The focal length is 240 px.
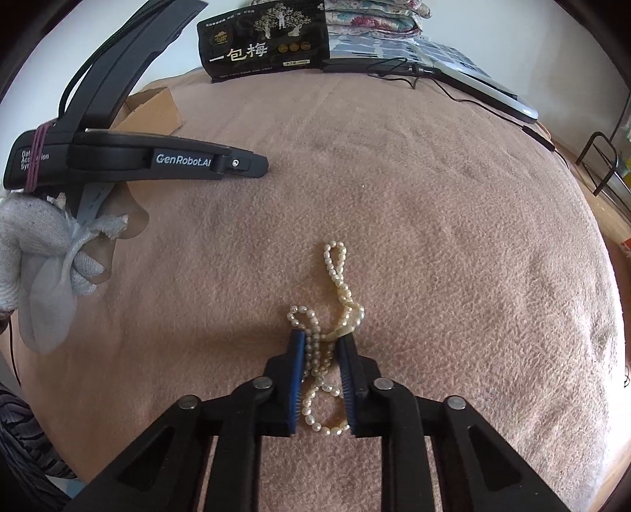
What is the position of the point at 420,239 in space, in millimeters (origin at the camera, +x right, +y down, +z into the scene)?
(67, -22, 145)

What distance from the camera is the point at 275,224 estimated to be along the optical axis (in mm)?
154

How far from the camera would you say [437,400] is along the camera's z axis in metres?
0.10

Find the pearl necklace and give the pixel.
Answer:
(347, 294)

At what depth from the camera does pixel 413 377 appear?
0.360ft

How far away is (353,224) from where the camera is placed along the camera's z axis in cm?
15.1

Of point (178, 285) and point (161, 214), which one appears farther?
point (161, 214)

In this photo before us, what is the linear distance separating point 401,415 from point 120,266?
0.689 ft

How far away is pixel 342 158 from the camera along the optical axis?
0.18m

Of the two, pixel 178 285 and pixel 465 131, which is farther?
pixel 465 131

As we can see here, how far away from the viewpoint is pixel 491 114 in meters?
0.25

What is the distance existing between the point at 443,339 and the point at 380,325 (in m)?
0.04

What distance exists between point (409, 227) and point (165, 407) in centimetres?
19.0

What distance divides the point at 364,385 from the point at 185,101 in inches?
18.54

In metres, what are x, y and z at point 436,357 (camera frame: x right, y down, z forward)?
(0.064, 0.045, 0.113)

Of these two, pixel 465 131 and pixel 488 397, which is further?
pixel 465 131

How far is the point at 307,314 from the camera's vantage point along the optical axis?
126 millimetres

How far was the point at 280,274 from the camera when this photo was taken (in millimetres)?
139
